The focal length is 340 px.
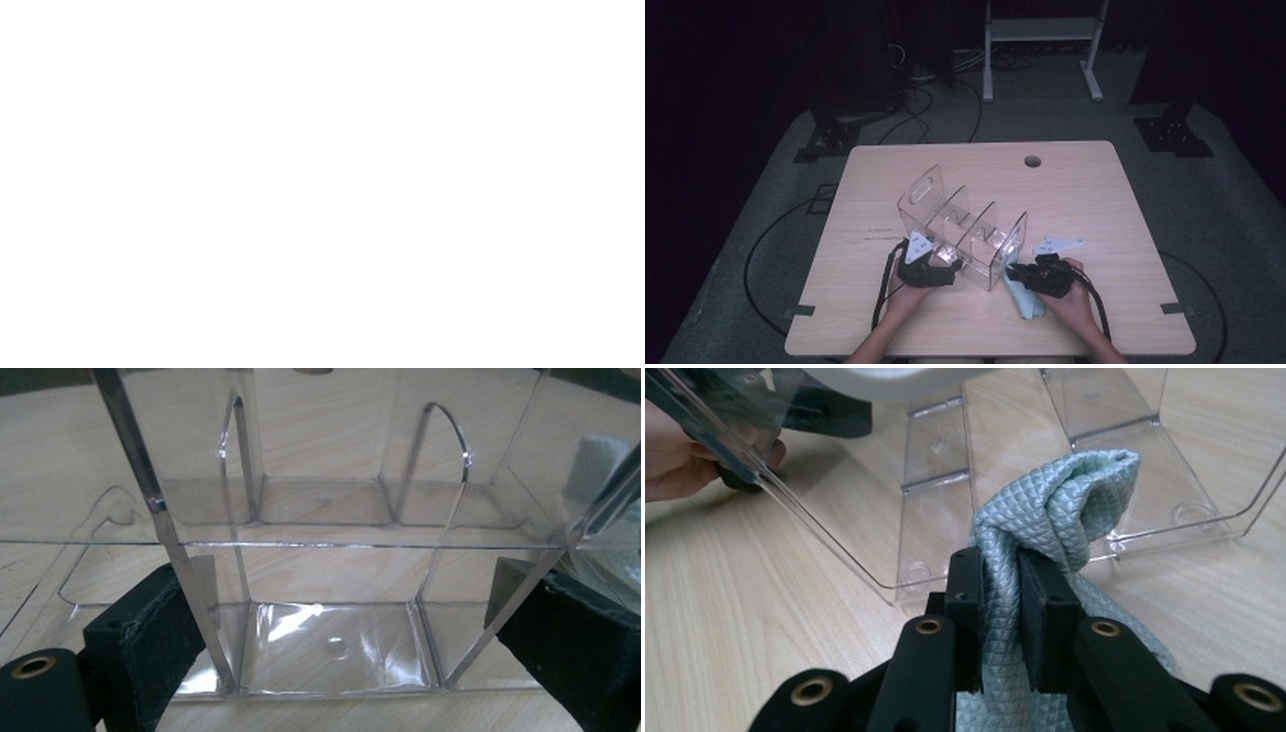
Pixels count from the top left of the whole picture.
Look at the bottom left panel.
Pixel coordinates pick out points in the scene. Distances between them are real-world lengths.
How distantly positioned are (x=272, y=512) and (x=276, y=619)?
0.078 m

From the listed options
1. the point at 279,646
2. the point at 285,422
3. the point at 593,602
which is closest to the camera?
the point at 593,602

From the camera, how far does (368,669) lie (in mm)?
138

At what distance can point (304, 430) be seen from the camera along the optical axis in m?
0.290

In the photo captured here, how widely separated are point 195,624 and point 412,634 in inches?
3.95

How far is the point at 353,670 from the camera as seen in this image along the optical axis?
0.137 m

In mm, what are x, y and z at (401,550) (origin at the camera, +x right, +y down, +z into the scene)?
(46, 0, 189)

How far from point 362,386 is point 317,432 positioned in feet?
0.425

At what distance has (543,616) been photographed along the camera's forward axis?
0.249 feet

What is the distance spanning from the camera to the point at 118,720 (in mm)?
62

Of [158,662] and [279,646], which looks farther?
[279,646]

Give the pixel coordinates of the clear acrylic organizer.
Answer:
(327, 542)

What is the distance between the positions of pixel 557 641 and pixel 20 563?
0.744 feet

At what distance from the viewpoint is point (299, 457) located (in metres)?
0.258

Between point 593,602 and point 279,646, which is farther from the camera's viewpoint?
point 279,646

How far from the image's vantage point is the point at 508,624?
0.284ft

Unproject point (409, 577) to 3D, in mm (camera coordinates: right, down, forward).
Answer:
(46, 15, 174)

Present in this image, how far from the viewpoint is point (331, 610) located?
15.8 centimetres
